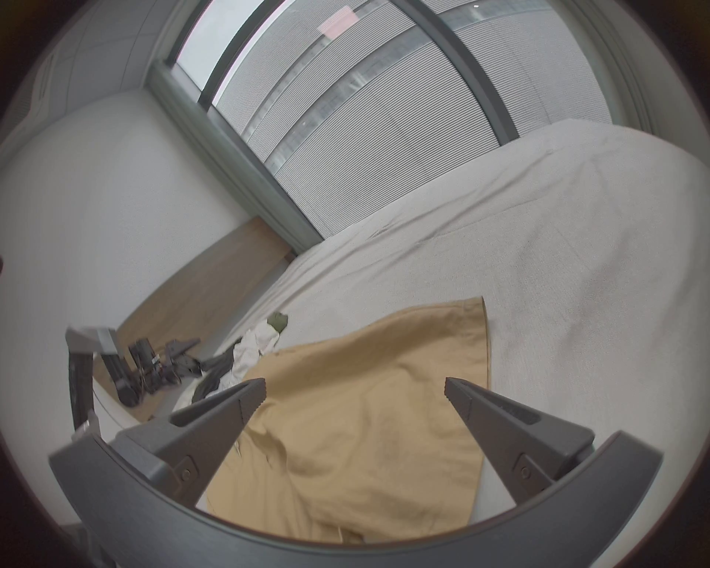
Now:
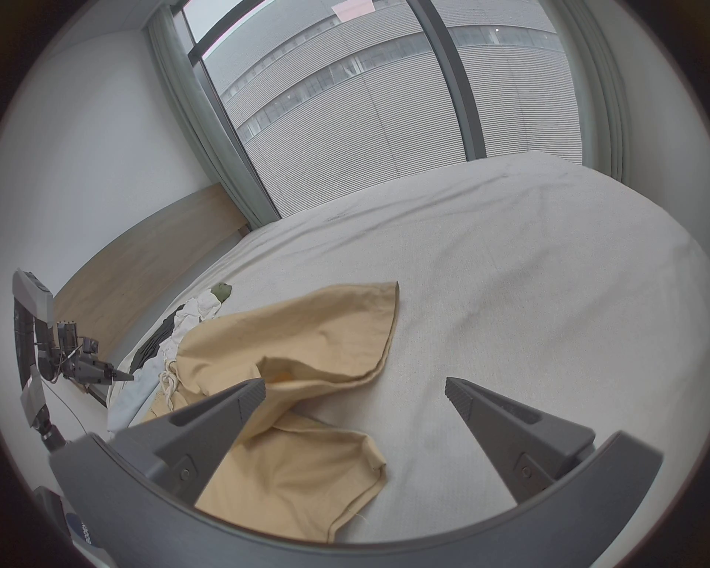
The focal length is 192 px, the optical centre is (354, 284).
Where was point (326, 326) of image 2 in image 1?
[406, 358]
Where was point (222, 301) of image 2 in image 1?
[280, 331]
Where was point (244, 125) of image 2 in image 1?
[270, 159]
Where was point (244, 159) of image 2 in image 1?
[277, 189]
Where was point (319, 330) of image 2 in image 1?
[398, 363]
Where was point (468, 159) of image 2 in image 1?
[501, 143]
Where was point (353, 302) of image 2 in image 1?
[436, 328]
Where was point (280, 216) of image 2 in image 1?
[322, 238]
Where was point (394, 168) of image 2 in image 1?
[428, 169]
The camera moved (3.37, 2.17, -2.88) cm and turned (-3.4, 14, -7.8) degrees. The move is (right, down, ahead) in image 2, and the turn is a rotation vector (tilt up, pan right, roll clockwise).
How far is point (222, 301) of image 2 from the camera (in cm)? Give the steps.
Match in image 1: (280, 331)
Lens distortion: too large to triangulate
Depth by eye ≈ 50.7 cm
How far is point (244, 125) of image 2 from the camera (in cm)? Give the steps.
Match in image 1: (270, 159)
Lens distortion: too large to triangulate
Depth by eye ≈ 101.4 cm
